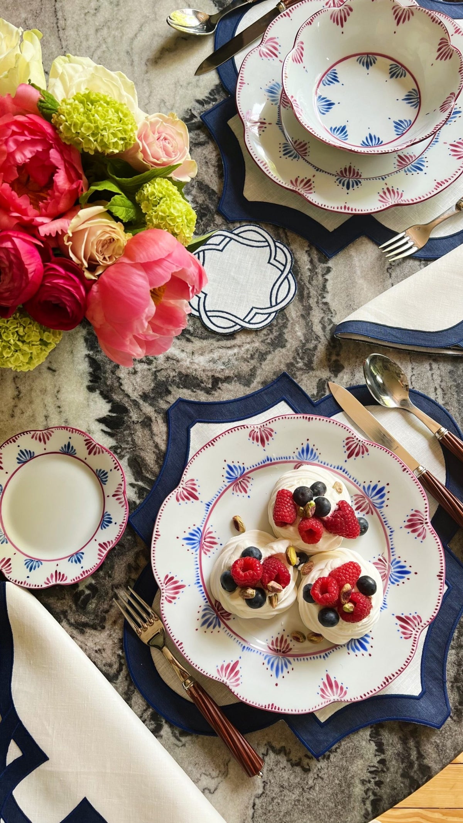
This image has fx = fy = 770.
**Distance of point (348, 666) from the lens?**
697 millimetres

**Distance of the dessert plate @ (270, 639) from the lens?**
710 millimetres

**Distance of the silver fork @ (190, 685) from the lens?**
705 millimetres

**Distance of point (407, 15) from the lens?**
762 millimetres

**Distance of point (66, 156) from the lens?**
552 millimetres

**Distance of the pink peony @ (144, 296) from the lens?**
537 millimetres

